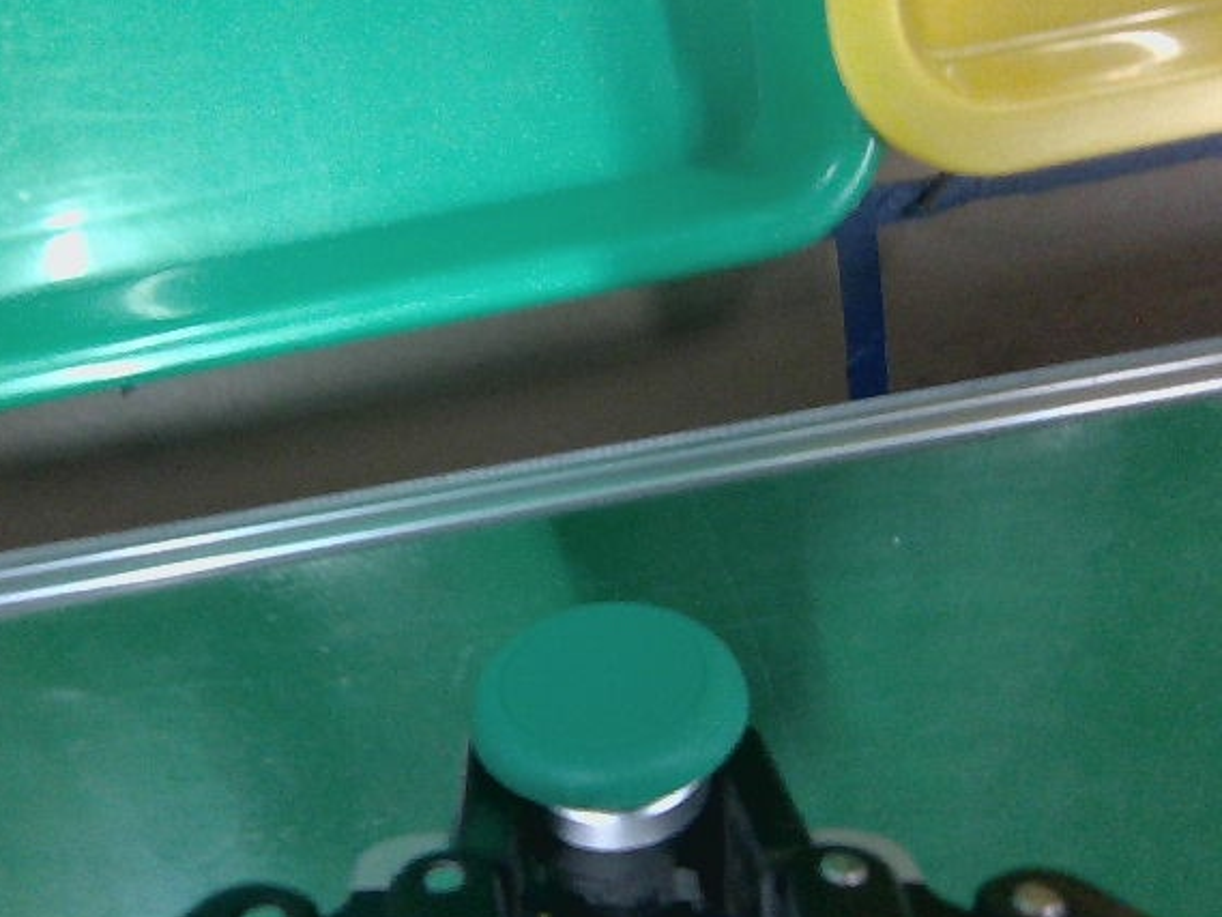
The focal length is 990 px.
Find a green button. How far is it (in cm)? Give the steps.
Location: (613, 707)
Edges: (477, 706), (746, 706)
Size in pixels = 746 − 477 = 269 px
Physical size ≈ 3.8 cm
Depth = focal length × physical size ÷ size in pixels = 990 × 3.8 ÷ 269 = 14.0 cm
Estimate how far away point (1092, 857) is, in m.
0.212
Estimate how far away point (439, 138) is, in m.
0.225
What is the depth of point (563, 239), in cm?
21.6
